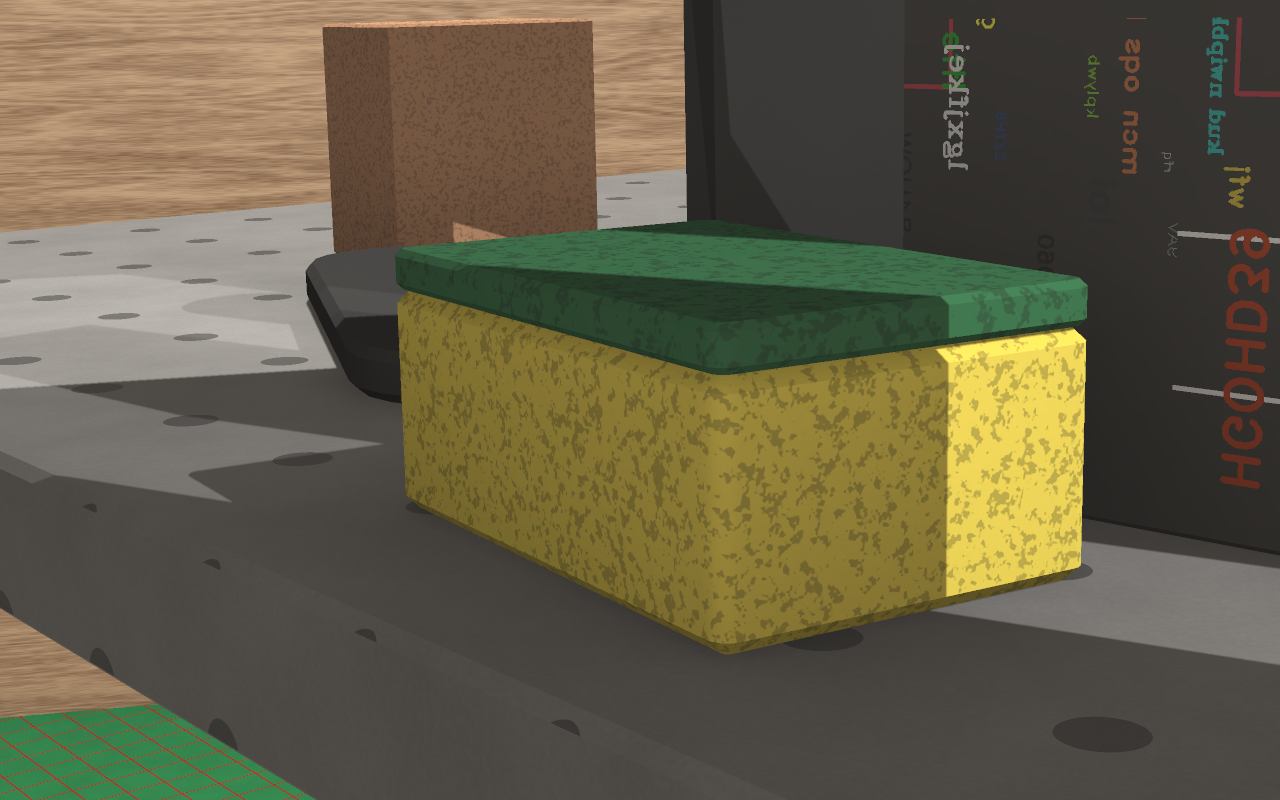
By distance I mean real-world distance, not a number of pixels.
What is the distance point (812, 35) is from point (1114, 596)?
0.207 m

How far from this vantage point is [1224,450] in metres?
0.269

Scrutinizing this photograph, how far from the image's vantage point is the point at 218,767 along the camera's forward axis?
2629 millimetres

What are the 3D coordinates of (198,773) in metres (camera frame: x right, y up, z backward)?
(-0.576, -0.487, -2.610)

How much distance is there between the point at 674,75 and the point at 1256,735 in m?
2.679

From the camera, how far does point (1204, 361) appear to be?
269 mm

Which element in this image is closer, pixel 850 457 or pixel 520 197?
pixel 850 457

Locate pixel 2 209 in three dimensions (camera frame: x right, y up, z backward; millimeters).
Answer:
(-858, 256, -2695)

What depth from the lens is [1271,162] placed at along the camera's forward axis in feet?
0.846

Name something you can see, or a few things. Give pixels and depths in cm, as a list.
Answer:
- box [459, 130]: 56.7 cm

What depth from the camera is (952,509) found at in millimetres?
244

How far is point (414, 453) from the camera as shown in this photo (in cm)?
29.6

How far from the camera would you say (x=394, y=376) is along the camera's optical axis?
0.375 meters

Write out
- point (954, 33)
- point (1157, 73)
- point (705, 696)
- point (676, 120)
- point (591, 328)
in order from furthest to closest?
point (676, 120)
point (954, 33)
point (1157, 73)
point (591, 328)
point (705, 696)

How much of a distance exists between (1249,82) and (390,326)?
197mm

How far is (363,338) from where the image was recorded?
1.283 ft

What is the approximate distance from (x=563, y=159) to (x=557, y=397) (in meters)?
0.340
